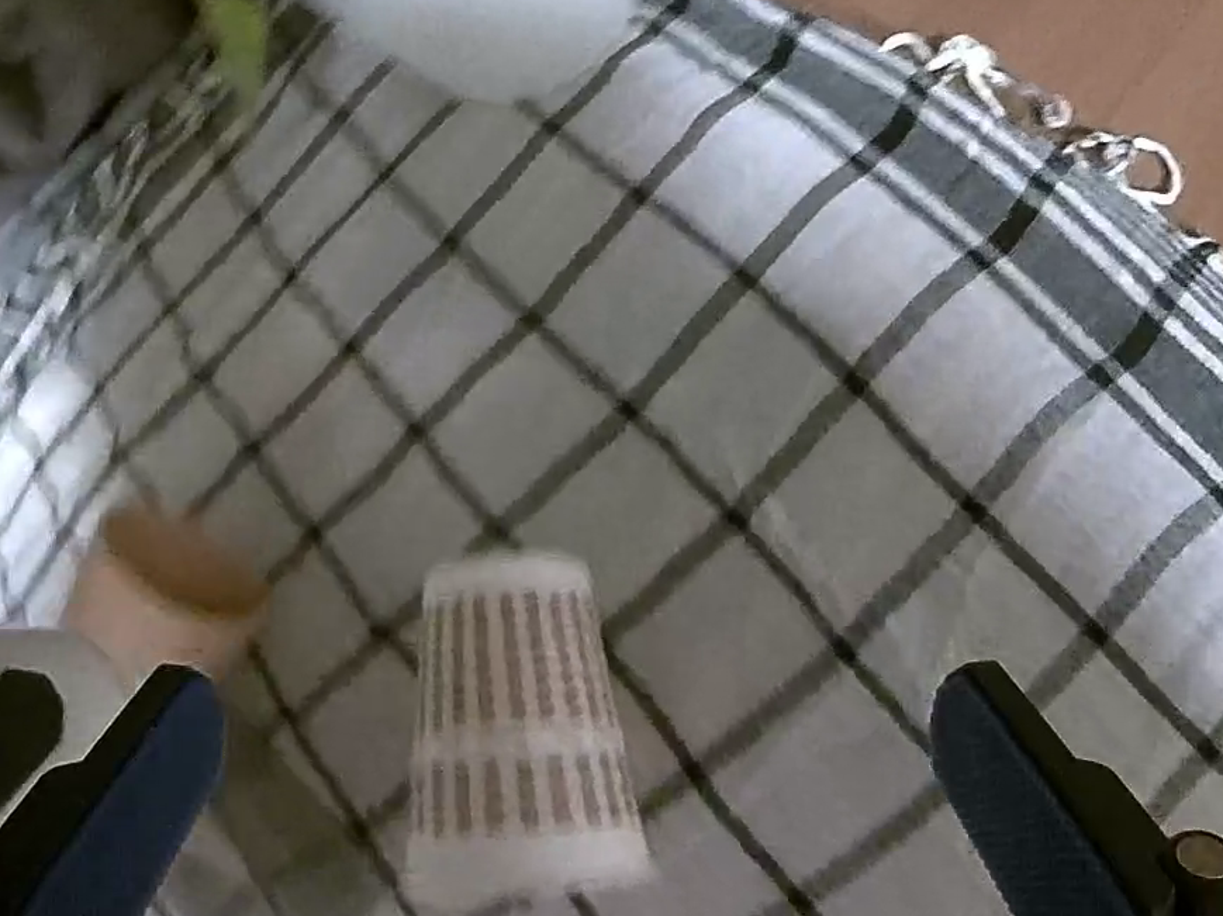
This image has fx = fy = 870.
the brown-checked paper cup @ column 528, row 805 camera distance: 8 in
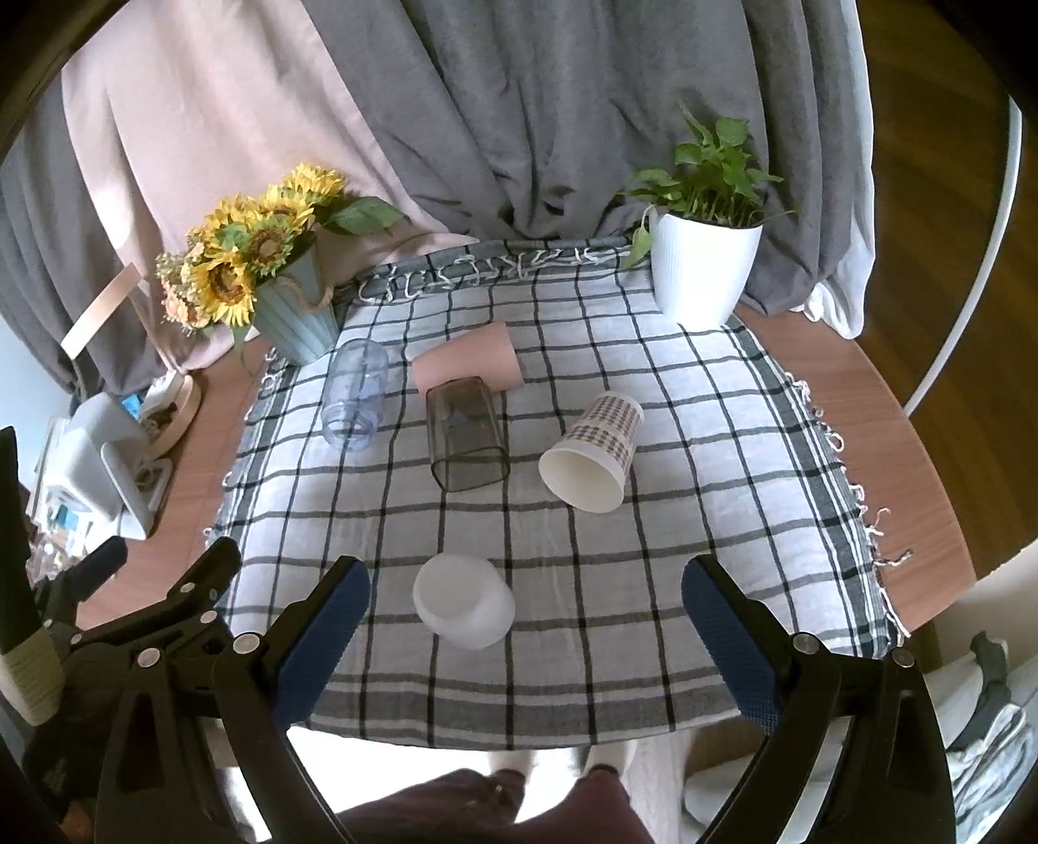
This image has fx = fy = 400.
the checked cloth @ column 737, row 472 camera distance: 14 in
